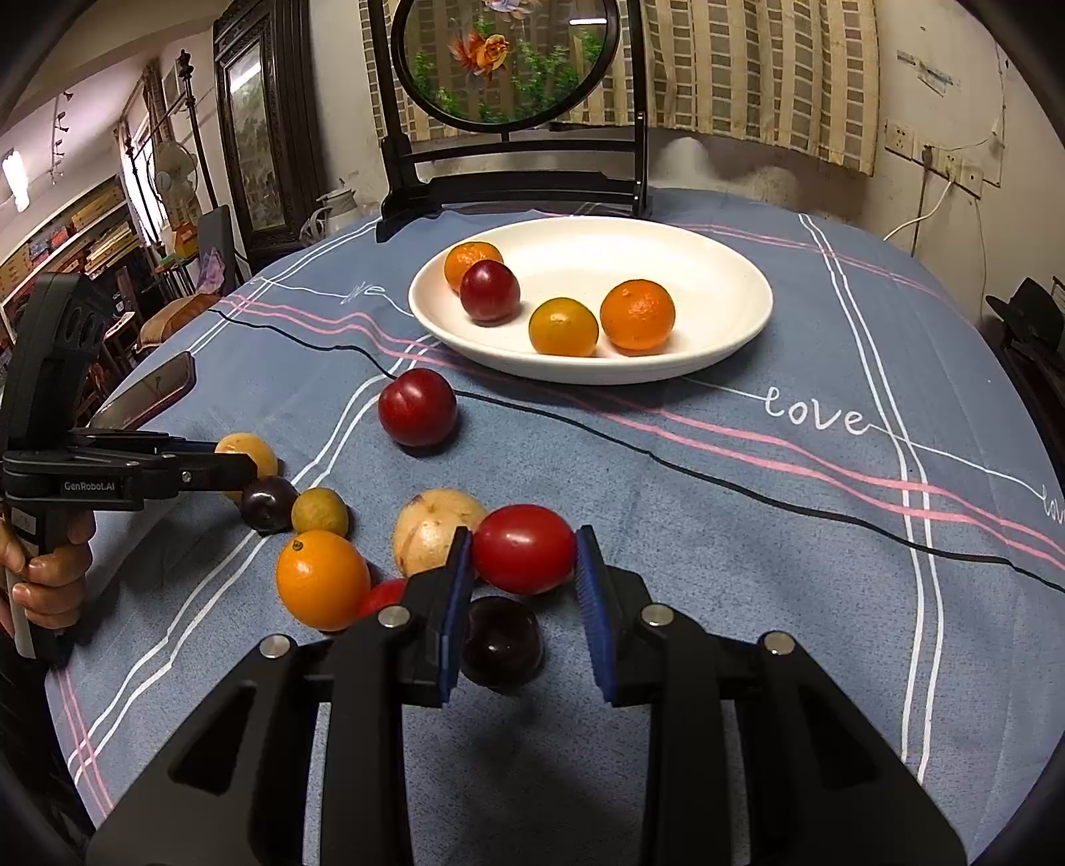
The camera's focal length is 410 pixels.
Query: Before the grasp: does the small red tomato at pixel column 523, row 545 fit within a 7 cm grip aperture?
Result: yes
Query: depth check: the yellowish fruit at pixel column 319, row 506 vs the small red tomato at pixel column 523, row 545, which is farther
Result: yellowish fruit
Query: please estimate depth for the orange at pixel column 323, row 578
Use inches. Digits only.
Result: 4.7
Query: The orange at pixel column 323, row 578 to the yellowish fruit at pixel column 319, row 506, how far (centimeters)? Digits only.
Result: 4.4
